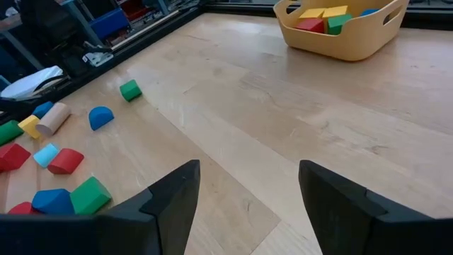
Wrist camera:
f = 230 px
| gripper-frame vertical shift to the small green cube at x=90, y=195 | down: 0.09 m |
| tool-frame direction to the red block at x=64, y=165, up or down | down |
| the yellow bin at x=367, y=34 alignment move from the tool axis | right: 0.14 m and up: 0.06 m |
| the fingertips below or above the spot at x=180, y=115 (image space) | below |
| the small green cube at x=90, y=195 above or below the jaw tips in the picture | below |
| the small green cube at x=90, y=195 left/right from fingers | left: 0.15 m |
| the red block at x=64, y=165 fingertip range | 0.30 m |
